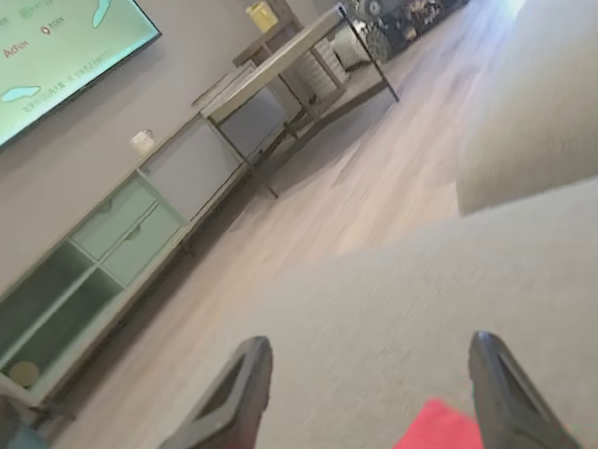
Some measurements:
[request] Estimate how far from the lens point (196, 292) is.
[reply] 2111 mm
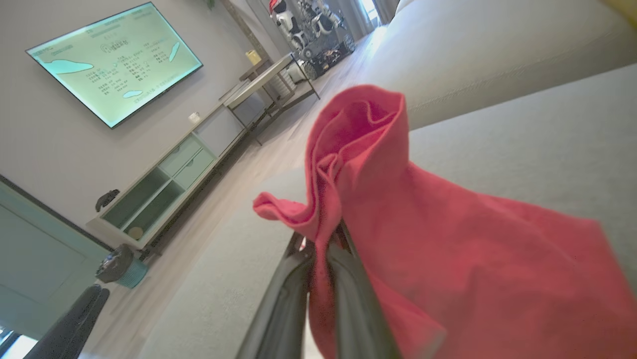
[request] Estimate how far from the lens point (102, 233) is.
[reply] 2023 mm
